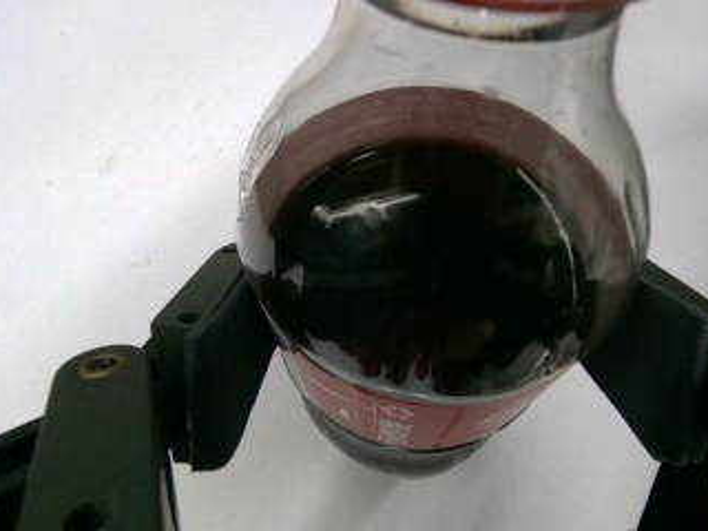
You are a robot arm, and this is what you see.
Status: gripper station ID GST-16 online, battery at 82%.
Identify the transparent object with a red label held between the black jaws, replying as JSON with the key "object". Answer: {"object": "bottle"}
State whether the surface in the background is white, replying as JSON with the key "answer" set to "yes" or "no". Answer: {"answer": "yes"}
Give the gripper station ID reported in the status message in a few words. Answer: GST-16
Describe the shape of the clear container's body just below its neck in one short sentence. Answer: It is rounded and widens out from a narrower neck.
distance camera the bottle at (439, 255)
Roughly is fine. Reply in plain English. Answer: 7 cm.
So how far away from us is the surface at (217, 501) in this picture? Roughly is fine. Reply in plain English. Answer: That's 17 cm.
